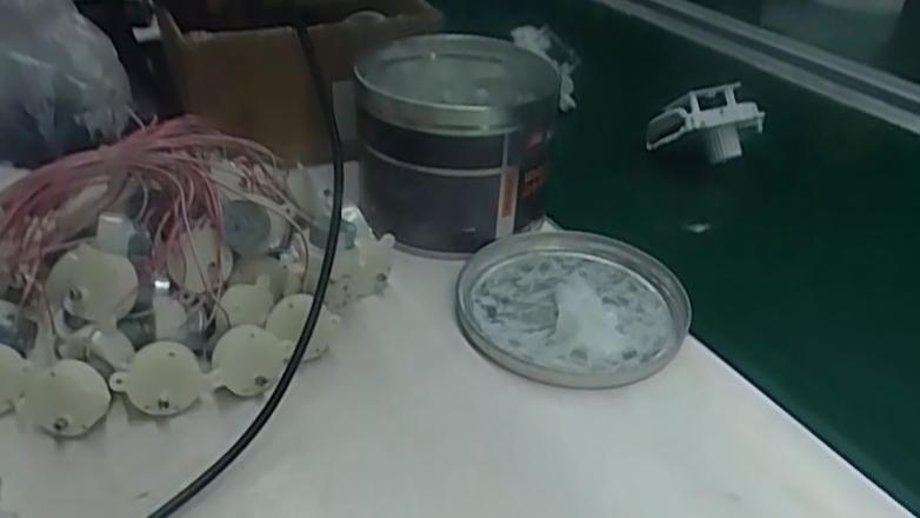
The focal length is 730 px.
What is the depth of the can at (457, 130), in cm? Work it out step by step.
Edge pixels: (457, 34), (457, 254)
Real size ≈ 15.2 cm
Size in pixels = 254 - 34 = 220 px
Distance = focal length · real size / size in pixels = 730 · 15.2 / 220 = 50.4 cm
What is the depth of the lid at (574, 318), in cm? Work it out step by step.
Edge pixels: (455, 309), (692, 309)
Real size ≈ 14.0 cm
Size in pixels = 692 - 455 = 237 px
Distance = focal length · real size / size in pixels = 730 · 14.0 / 237 = 43.1 cm
